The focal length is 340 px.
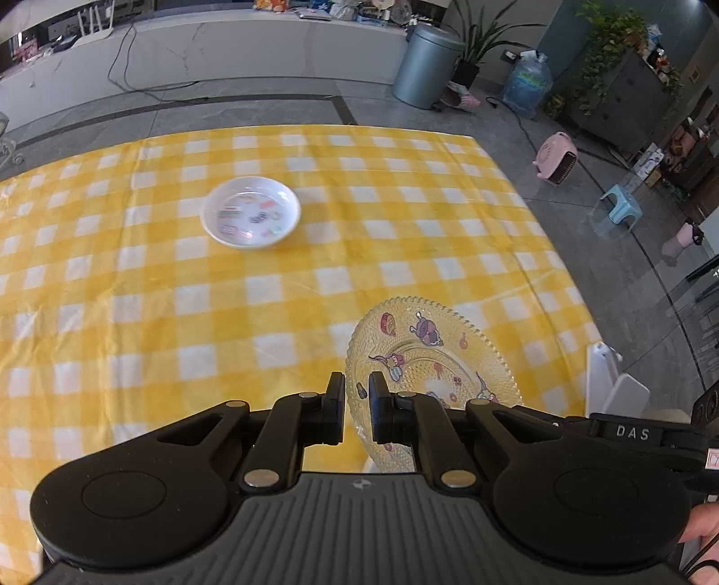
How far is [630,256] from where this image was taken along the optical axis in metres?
1.322

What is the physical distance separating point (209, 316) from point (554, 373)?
345mm

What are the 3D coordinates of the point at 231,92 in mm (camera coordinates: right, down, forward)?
(-533, -860, 1122)

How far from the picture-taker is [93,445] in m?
0.176

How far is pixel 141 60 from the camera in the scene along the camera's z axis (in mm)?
916

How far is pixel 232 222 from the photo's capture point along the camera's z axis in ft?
0.998

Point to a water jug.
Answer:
(526, 86)

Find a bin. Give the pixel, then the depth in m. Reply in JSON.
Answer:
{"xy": [427, 63], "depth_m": 1.195}

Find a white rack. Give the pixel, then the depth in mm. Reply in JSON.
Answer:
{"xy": [616, 387], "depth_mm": 264}

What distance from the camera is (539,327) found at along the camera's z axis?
0.340 metres

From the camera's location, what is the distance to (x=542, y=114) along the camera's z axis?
6.488 feet

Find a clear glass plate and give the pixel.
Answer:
(432, 360)

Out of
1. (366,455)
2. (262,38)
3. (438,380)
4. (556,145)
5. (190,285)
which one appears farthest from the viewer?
(556,145)

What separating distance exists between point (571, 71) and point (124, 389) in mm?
2883

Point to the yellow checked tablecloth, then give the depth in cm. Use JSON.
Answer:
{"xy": [180, 315], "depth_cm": 24.8}

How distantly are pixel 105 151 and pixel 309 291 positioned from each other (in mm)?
351

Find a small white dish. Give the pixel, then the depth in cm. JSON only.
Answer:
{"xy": [250, 212], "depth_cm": 31.5}

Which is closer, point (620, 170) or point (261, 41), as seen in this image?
point (261, 41)

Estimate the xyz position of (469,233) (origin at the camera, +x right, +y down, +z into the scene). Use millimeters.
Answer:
(132, -81, 385)

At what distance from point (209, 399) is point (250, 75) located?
151.6 cm

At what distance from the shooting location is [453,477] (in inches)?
2.34

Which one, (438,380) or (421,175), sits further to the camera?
(421,175)

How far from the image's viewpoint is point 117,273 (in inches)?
9.77
